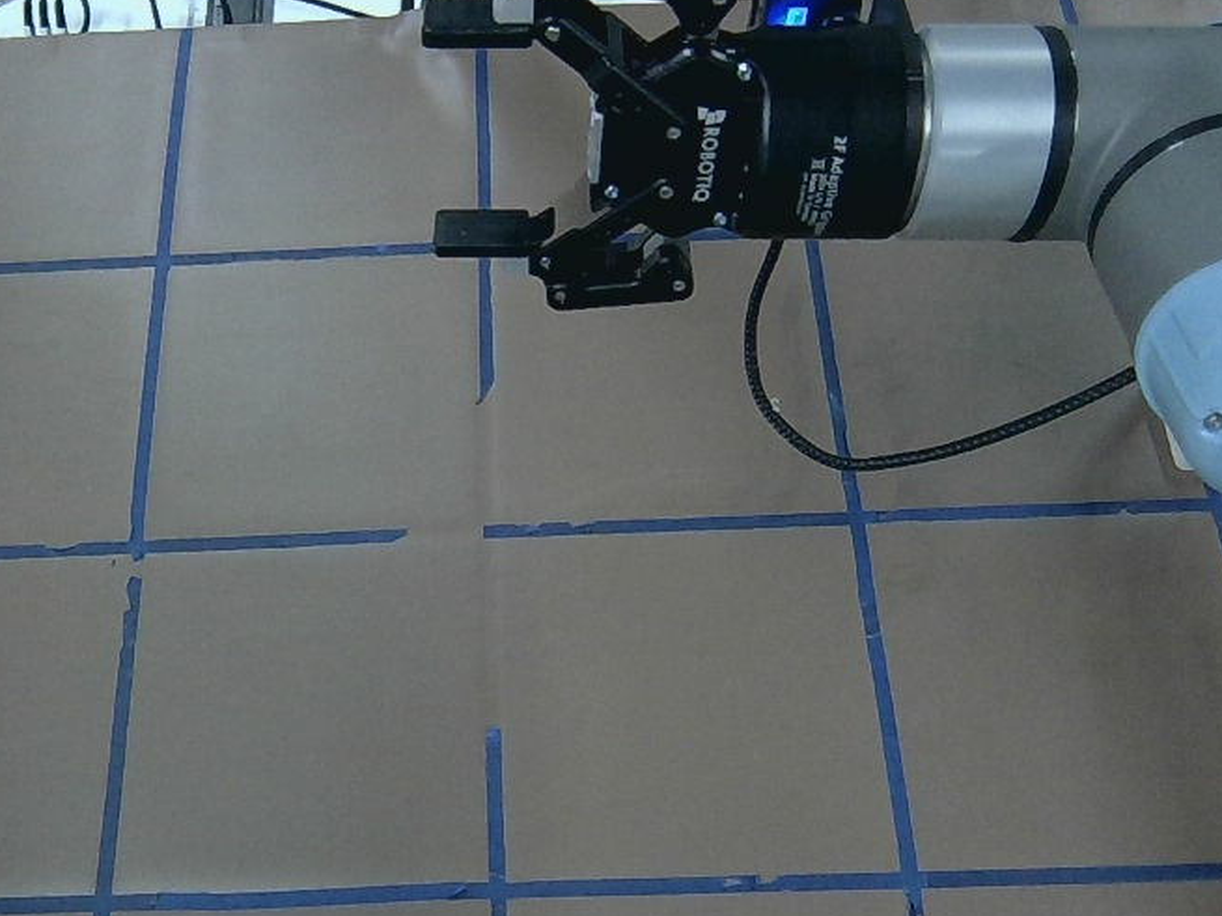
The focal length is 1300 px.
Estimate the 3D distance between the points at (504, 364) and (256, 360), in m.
0.18
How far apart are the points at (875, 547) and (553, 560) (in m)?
0.21
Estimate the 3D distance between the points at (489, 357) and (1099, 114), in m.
0.54
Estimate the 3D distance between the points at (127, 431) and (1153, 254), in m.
0.70
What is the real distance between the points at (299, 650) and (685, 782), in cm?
26.3
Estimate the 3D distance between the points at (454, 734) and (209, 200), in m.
0.47
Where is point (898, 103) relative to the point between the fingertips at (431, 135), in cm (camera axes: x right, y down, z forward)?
15.9, 0.3, -4.4
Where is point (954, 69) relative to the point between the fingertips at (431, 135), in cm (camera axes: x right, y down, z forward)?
17.8, -0.8, -4.5
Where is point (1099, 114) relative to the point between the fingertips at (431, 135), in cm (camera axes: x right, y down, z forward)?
22.5, 0.9, -4.9
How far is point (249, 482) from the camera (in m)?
0.91
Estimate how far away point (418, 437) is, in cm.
91.5
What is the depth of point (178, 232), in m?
1.00
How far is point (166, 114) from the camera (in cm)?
104.9
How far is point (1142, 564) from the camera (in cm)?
84.7
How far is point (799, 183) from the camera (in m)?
0.45
